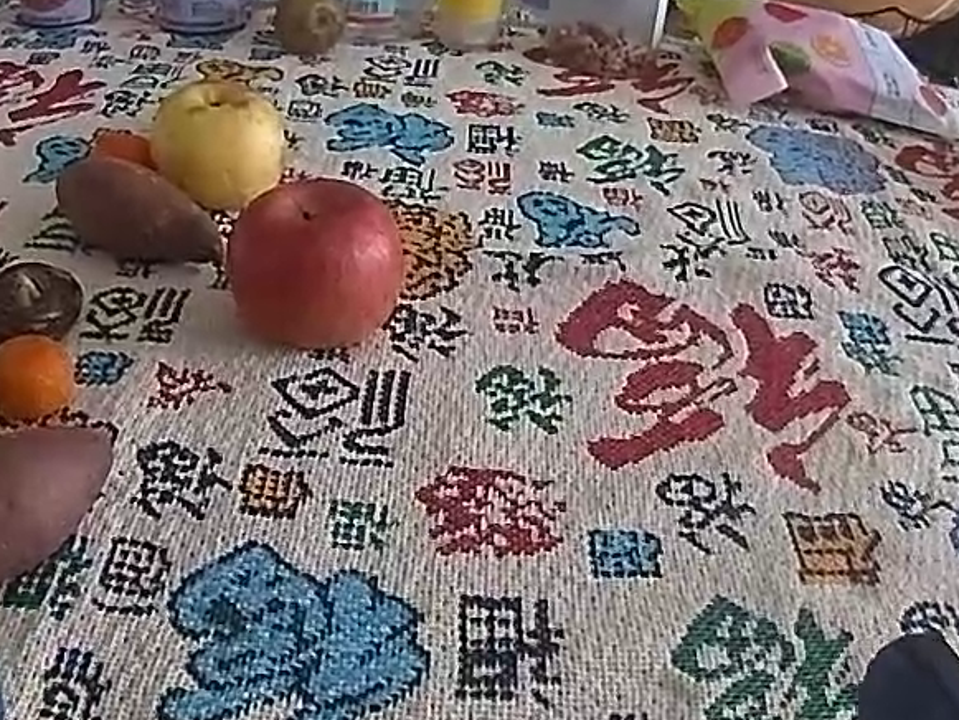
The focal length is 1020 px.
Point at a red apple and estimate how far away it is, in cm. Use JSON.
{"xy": [312, 251], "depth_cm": 35.9}
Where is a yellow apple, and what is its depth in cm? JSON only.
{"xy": [222, 139], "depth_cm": 45.0}
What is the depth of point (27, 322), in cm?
36.4
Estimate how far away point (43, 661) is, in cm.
25.8
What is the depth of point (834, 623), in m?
0.29
